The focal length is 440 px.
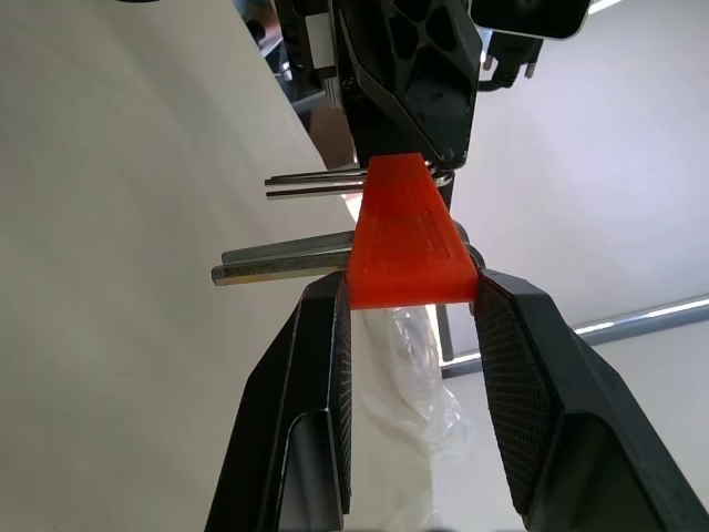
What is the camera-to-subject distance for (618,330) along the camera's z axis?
804mm

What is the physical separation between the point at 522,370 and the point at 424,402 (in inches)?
22.43

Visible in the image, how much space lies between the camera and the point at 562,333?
68 mm

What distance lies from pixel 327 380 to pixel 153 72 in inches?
14.79

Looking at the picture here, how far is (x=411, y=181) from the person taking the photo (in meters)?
0.117

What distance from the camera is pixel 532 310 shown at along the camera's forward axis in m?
0.072

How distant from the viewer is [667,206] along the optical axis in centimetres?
83.4

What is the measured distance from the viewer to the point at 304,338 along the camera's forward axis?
7.1 centimetres

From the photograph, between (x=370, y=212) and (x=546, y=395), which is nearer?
(x=546, y=395)

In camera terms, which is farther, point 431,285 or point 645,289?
point 645,289

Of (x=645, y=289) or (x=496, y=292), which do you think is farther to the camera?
(x=645, y=289)

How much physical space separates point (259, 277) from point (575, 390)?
7.8 centimetres

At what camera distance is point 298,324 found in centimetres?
7.4

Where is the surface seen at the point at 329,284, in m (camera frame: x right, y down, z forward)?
(-0.004, 0.004, 0.091)

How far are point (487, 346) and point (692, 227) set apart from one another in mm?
954

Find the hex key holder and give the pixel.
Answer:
(406, 237)

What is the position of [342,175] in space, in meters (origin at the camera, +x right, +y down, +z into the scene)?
(-0.002, -0.025, 0.118)

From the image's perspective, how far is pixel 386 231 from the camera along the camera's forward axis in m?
0.108
